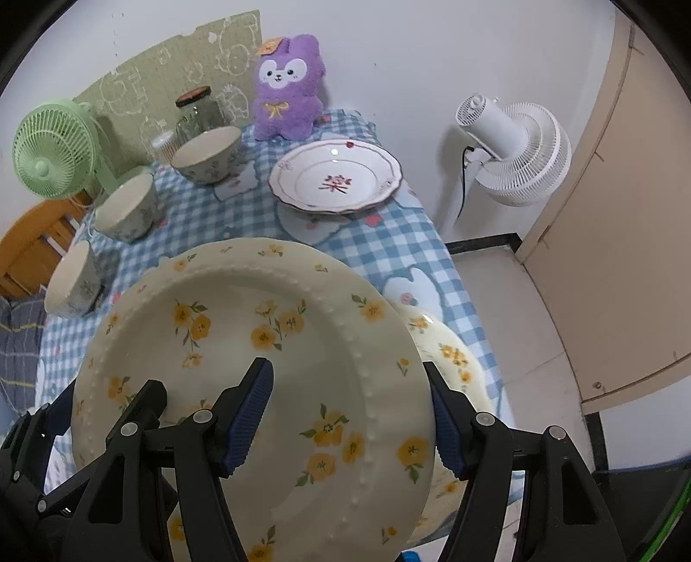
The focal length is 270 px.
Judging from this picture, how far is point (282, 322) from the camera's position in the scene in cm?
13.1

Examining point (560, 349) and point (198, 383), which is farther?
point (560, 349)

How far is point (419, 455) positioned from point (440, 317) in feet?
0.620

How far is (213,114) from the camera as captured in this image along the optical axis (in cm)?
36.6

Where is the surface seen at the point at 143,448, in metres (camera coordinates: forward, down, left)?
(0.055, 0.047, 0.063)

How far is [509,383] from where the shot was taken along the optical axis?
2.900 ft

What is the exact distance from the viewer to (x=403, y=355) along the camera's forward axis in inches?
3.94

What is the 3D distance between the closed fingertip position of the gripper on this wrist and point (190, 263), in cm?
10.9

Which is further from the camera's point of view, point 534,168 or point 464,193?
point 464,193

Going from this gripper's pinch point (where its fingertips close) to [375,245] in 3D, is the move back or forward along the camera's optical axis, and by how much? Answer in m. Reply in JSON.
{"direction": "forward", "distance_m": 0.166}

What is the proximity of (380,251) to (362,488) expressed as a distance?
248 millimetres

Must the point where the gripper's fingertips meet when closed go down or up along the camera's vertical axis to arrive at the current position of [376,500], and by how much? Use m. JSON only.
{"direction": "down", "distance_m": 0.032}

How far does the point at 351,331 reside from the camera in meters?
0.108

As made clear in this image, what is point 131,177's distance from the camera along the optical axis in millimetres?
402

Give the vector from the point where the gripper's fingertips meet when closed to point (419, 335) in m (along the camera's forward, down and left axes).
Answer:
(0.076, -0.005, -0.060)

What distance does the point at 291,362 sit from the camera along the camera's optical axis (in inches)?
4.94

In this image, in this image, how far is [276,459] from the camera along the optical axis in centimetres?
10.8

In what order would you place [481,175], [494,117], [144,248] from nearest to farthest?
1. [144,248]
2. [494,117]
3. [481,175]

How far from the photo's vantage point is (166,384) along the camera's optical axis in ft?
0.413

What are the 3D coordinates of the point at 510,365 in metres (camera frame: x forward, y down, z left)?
(0.917, 0.284, -0.690)

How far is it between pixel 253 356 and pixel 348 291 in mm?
62

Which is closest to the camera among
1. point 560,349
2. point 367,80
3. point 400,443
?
point 400,443

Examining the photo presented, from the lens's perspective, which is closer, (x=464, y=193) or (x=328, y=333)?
(x=328, y=333)

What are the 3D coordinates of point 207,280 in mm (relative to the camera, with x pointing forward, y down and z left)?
(134, -9, 76)

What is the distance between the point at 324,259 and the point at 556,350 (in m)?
1.286

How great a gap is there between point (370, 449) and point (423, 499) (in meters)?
0.027

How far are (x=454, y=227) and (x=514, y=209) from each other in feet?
1.009
